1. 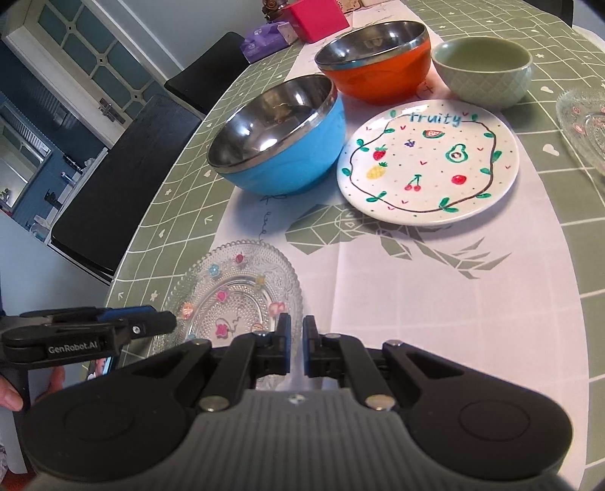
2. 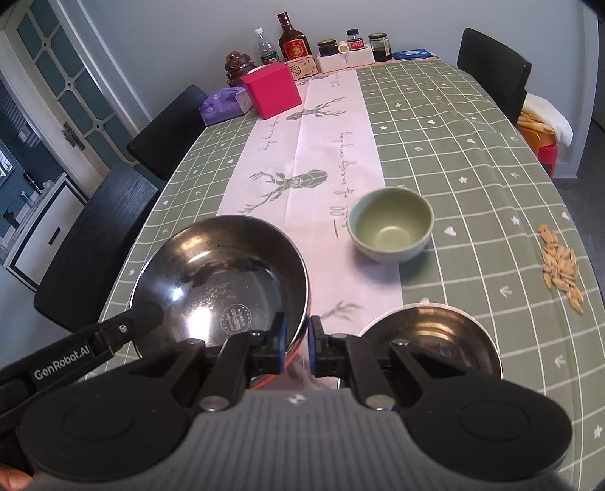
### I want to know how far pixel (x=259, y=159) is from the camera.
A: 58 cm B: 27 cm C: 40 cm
A

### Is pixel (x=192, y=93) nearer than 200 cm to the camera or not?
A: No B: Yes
B

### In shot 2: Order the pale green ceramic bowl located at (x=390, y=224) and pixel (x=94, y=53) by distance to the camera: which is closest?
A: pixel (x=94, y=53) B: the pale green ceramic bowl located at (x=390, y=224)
B

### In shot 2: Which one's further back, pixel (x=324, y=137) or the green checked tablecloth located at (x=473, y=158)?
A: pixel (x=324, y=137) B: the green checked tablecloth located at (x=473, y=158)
A

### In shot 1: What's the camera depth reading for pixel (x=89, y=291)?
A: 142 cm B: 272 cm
A

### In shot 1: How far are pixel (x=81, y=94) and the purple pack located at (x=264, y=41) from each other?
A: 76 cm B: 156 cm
B

